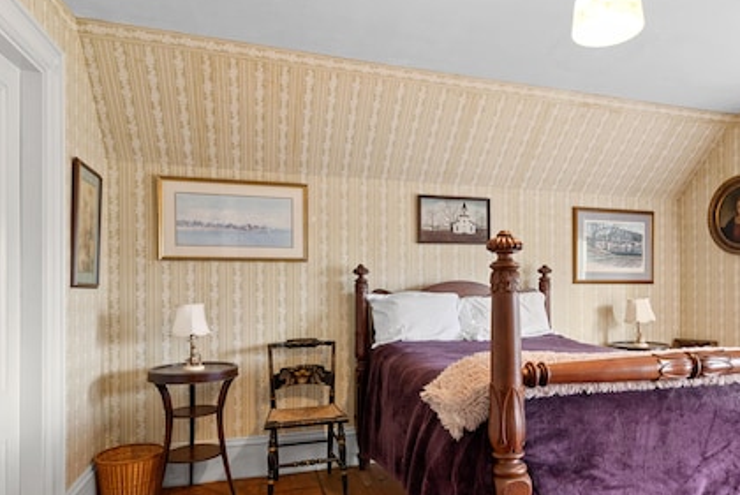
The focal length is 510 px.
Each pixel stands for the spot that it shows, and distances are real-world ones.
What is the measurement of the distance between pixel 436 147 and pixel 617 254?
1873 millimetres

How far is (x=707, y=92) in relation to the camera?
3.29 m

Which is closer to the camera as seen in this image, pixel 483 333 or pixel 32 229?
pixel 32 229

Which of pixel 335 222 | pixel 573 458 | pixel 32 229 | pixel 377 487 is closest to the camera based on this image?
pixel 573 458

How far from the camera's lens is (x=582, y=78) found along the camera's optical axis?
3.20 m

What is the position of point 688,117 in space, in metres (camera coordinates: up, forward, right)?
(0.98, 3.64, 2.39)

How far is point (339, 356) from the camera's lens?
362cm

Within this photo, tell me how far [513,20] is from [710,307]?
2925 mm

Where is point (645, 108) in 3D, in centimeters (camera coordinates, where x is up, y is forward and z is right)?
(101, 358, 202)

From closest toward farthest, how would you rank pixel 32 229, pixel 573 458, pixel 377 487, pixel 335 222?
1. pixel 573 458
2. pixel 32 229
3. pixel 377 487
4. pixel 335 222

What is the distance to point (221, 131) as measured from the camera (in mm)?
3431

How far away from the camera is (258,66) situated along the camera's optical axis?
10.4 ft

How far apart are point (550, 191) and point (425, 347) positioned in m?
1.93

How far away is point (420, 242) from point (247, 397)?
1.61 meters

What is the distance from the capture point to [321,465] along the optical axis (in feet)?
11.4

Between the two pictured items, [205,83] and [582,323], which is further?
[582,323]

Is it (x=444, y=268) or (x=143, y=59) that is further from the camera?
(x=444, y=268)

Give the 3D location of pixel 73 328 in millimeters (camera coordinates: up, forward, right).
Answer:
(-411, 2715, -1423)

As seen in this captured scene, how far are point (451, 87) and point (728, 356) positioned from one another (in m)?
2.36

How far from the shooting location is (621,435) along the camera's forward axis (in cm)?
150

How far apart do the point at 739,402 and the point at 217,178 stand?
10.4 feet

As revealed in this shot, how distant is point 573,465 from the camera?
1458 millimetres

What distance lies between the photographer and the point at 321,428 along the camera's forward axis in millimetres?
3494
